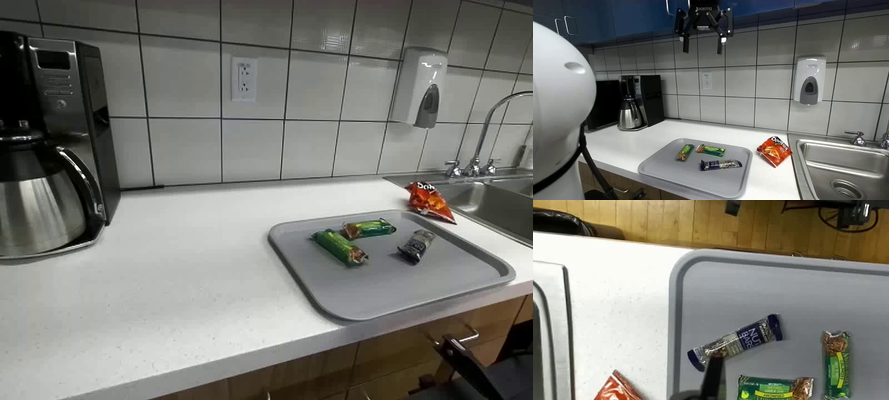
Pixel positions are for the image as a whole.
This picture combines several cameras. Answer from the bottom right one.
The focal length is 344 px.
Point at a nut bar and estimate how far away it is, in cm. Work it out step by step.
Location: (750, 339)
Edge pixels: (690, 362), (780, 325)
Size in the image = sqrt((780 - 690)^2 + (362 - 325)^2) = 97 px
Physical size: about 16.3 cm
Depth = focal length * physical size / size in the image = 344 * 16.3 / 97 = 57.8 cm
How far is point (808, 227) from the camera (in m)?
1.415
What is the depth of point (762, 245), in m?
1.418
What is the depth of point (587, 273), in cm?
53.3
